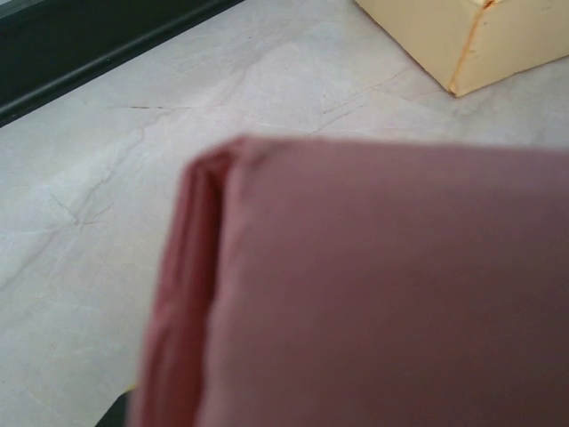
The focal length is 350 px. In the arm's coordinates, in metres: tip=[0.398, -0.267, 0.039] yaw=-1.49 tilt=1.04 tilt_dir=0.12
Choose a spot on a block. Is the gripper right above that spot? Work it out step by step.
Block: pixel (471, 36)
Where the gripper would land: (286, 362)
Error right in the picture ≈ 0.077 m
Error up in the picture ≈ 0.113 m
Picture right, in the arm's axes = (cos(yaw), sin(yaw)) = (cos(-1.49), sin(-1.49)) = (0.081, -0.997)
Picture up, in the arm's axes = (-sin(yaw), cos(yaw)) = (0.997, 0.081)
Move = error right × picture right + error up × picture up = 0.077 × (0.081, -0.997) + 0.113 × (0.997, 0.081) = (0.119, -0.068) m
Goal = tip + move = (0.398, -0.267) + (0.119, -0.068) = (0.517, -0.335) m
Length of the move = √(0.119² + (-0.068)²) = 0.137 m
Lined up (within 0.02 m)? 0.137 ≥ 0.02, so no
